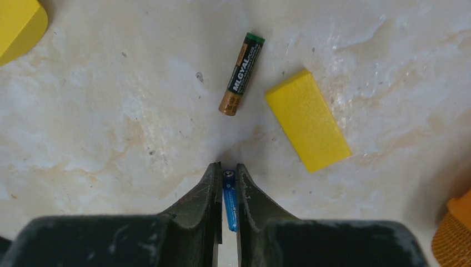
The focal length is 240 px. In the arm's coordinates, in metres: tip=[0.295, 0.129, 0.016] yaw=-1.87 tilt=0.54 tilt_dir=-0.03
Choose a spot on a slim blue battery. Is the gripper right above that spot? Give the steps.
Slim blue battery: at (230, 206)
Spot straight below the gripper: (229, 166)
Error right in the picture ≈ 0.003 m
Error up in the picture ≈ -0.019 m
Picture right, in the arm's axes = (cos(yaw), sin(yaw)) = (cos(-1.87), sin(-1.87)) = (-0.295, -0.956)
Picture up, in the arm's axes = (-sin(yaw), cos(yaw)) = (0.956, -0.295)
Move = error right × picture right + error up × picture up = 0.003 × (-0.295, -0.956) + (-0.019) × (0.956, -0.295) = (-0.019, 0.003) m
New position = tip + move = (0.295, 0.129) + (-0.019, 0.003) = (0.276, 0.132) m
Length of the move = √((-0.019)² + 0.003²) = 0.019 m
Lined up (within 0.02 m)? 0.019 < 0.02, so yes
